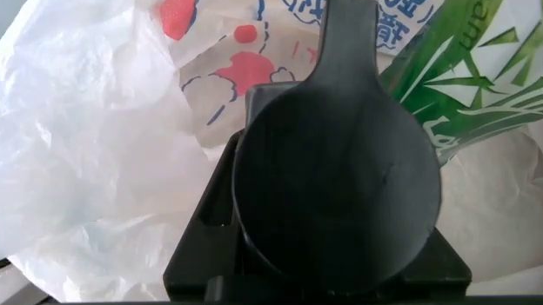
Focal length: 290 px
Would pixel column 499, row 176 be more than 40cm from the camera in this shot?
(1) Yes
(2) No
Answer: 2
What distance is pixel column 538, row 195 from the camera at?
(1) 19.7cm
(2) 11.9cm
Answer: 1
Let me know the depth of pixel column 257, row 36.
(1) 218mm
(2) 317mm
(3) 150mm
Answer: 1
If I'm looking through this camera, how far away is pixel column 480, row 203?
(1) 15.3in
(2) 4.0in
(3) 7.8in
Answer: 3
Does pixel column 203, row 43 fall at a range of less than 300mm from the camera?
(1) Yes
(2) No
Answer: 1
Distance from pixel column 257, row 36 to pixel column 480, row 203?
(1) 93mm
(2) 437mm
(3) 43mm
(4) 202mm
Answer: 4
